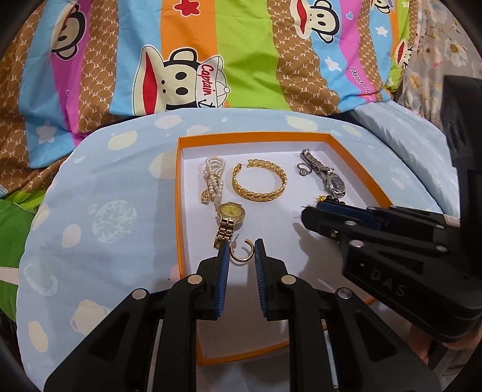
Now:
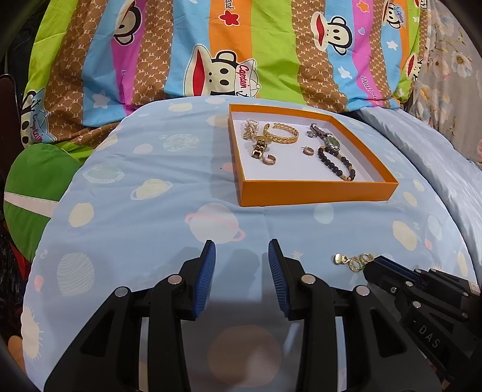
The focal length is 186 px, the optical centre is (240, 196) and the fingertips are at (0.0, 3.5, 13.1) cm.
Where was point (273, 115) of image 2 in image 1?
[246, 146]
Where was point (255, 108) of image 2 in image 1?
[218, 138]
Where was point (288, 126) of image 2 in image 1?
[270, 163]
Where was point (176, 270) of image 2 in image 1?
out of view
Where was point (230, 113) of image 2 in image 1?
[179, 152]
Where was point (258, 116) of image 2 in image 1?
[224, 151]
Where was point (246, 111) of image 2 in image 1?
[204, 144]
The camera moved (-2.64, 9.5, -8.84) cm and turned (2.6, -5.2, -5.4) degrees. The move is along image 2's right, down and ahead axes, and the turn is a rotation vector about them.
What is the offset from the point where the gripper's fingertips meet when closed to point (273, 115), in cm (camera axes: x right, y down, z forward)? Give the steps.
Match in image 1: (246, 146)
Lens distortion: too large to triangulate
Estimated depth ≈ 31.0 cm
Right of the camera ≈ 5.8 cm
Down from the camera ≈ -14.5 cm
From the fingertips = (right, down, depth) - fingertips = (5.8, -14.5, 31.0) - (0.0, 3.5, 13.1) = (5.8, -18.0, 17.9) cm
Between the fingers? no
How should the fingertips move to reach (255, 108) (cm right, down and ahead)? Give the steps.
Match in image 1: (218, 138)
Lens distortion: too large to triangulate
Estimated depth ≈ 29.9 cm
Right of the camera ≈ 2.5 cm
Down from the camera ≈ -15.3 cm
From the fingertips = (right, down, depth) - fingertips = (2.5, -15.3, 29.9) - (0.0, 3.5, 13.1) = (2.5, -18.8, 16.8) cm
Between the fingers? no
